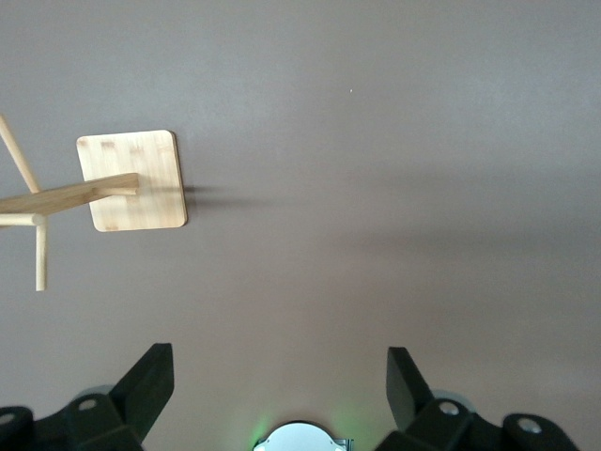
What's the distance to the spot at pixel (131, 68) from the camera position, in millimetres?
The camera is 566 millimetres from the spot at pixel (131, 68).
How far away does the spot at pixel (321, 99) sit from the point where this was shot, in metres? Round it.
I'd say 0.57 metres.
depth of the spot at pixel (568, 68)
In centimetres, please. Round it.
55 centimetres from the camera.
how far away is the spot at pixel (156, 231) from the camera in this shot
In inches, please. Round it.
Roughly 25 inches from the viewpoint.
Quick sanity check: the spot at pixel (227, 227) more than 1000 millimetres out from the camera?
no
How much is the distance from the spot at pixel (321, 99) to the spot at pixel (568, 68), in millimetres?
The distance is about 376 millimetres.
